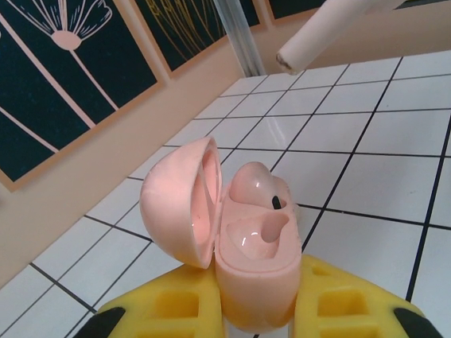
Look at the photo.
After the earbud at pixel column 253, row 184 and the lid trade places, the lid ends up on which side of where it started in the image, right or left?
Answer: right
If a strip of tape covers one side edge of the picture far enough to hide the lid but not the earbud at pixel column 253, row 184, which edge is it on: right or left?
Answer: left
